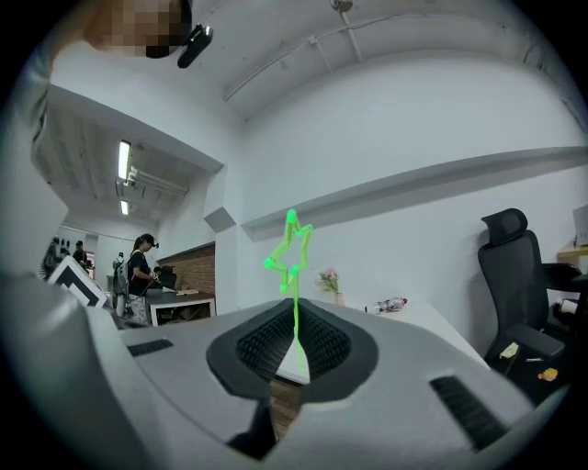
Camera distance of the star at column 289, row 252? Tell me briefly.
Depth: 1.083 m.
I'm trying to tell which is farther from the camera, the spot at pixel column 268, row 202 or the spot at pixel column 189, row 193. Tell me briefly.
The spot at pixel column 189, row 193 is deeper.
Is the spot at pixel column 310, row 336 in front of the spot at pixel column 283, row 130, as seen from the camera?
yes
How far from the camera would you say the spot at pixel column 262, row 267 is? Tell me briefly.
Roughly 1.209 m from the viewpoint.
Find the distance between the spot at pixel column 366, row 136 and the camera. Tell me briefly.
0.757 m or so.
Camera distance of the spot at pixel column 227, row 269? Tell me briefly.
That's 1.180 m.
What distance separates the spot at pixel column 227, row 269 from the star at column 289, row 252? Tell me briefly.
approx 0.618 m
